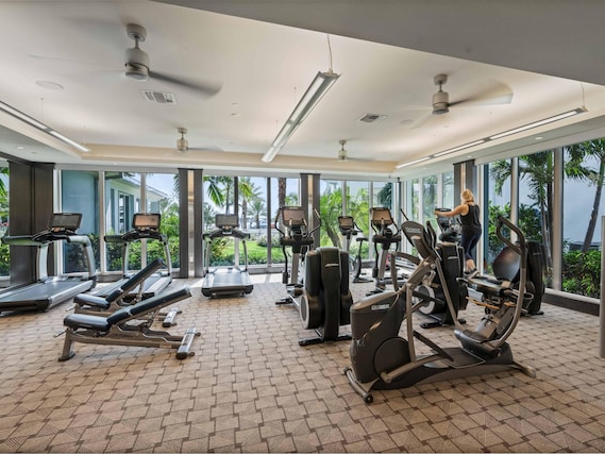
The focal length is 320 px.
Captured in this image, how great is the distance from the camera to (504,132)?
4.52m

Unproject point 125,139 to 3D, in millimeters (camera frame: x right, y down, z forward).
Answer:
(-3565, -1765, 6581)

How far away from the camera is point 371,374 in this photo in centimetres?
258

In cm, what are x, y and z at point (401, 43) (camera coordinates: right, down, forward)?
(71, -131, 223)

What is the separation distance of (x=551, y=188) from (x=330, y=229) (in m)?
5.54

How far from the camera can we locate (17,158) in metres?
6.95

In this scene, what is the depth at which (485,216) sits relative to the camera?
6.88m

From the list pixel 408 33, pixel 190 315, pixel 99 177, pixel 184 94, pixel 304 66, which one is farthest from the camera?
pixel 99 177

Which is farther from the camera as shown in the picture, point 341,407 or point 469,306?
point 469,306

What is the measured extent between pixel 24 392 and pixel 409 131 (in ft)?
20.1

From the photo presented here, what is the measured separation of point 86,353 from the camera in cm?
354

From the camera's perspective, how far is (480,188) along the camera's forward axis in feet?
22.6

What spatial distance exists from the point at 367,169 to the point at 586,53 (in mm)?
6440

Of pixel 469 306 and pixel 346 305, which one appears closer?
pixel 346 305

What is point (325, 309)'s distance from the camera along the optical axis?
3655 mm

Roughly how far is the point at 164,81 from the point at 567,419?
482cm

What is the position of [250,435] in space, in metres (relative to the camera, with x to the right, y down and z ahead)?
(-0.34, 1.39, 2.12)

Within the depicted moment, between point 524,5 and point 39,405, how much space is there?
4.42 metres

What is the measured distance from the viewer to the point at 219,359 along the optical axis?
3.32 metres

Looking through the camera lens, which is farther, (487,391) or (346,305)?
(346,305)

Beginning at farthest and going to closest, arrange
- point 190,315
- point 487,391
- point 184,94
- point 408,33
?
point 190,315 → point 184,94 → point 487,391 → point 408,33

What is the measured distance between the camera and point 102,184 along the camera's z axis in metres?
8.08

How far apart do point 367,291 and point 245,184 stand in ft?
15.4
